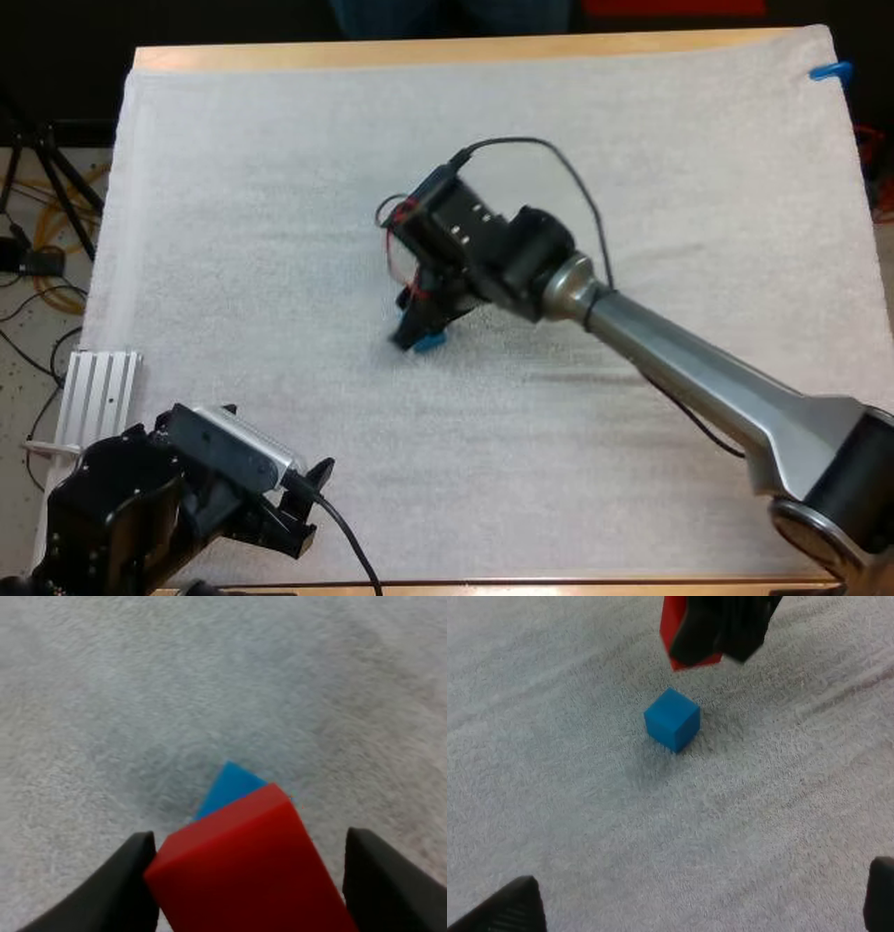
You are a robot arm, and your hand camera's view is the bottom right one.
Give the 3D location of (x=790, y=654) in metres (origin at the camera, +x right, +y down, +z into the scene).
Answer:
(0.112, -0.117, 0.427)

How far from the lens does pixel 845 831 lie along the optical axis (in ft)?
1.116

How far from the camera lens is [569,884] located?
0.335m

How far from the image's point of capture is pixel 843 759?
0.370 m

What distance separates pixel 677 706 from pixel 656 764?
5.7 centimetres

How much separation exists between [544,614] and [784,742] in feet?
0.987

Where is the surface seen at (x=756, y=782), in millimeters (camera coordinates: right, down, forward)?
(67, 10, 365)

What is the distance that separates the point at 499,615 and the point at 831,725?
14.71 inches

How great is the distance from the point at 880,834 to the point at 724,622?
21.2cm

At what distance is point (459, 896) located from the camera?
342 mm

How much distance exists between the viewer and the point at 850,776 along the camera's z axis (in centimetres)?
36.2

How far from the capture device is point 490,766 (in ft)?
1.310

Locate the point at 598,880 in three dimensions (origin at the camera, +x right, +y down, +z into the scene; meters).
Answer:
(-0.062, 0.085, 0.333)

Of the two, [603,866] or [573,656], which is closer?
[603,866]

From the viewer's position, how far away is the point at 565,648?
0.457 meters

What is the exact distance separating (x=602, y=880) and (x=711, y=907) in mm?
86

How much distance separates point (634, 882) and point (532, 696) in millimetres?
222

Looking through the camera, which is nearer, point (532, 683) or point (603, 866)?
point (603, 866)

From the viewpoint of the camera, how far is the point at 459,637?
1.524ft

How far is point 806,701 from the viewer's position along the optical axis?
1.310 ft
